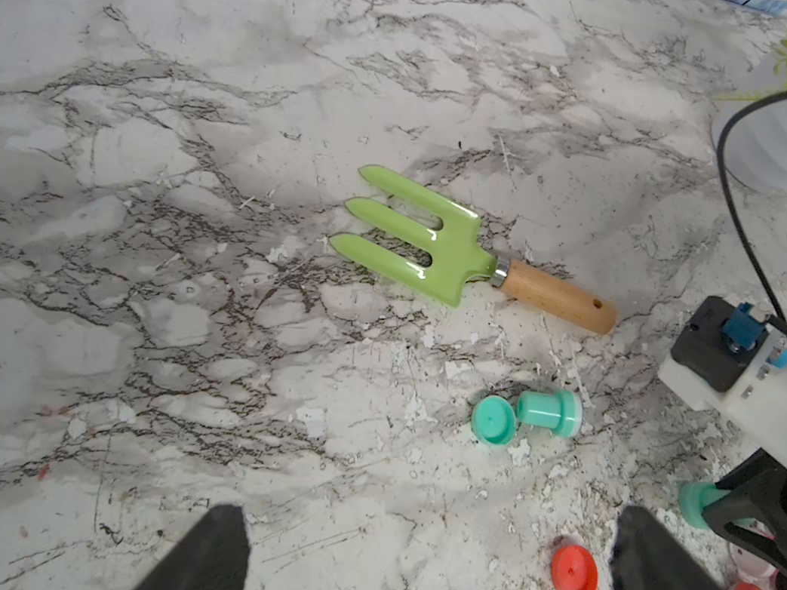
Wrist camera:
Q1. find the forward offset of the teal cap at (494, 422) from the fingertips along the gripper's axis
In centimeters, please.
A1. 16.2 cm

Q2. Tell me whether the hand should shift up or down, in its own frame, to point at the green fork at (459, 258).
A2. Down

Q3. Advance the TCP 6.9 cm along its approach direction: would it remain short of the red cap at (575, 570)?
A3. Yes

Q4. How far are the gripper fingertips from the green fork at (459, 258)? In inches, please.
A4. 9.5 in

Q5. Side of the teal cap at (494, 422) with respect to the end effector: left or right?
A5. Right

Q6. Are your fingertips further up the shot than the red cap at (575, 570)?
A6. Yes

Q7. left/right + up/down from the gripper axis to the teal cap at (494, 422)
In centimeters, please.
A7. 4.3 cm to the right, 14.1 cm down

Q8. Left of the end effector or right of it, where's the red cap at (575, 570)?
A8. Right

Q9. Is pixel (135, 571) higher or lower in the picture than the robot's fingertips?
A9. Lower

